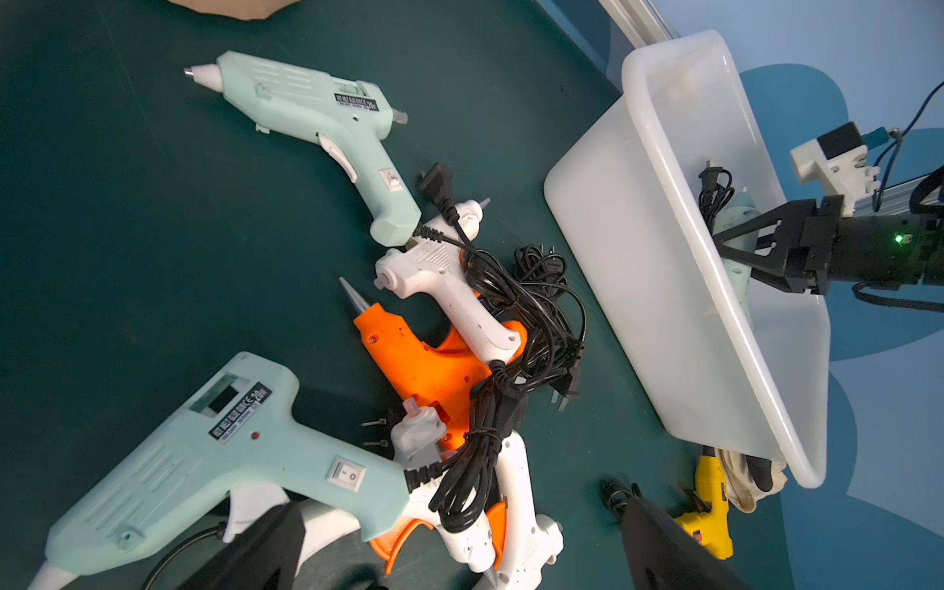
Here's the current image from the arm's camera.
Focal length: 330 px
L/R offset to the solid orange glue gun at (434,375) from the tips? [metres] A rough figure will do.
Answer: 0.02 metres left.
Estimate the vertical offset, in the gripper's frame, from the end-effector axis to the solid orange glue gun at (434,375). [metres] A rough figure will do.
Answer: 0.04 metres down.
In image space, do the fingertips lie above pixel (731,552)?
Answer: Yes.
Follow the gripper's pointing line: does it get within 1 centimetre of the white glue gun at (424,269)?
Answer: No.
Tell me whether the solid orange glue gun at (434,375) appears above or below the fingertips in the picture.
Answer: Above.
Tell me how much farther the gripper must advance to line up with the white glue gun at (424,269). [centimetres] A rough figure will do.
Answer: 14 centimetres.
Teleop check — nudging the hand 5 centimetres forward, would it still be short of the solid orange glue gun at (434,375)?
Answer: Yes.
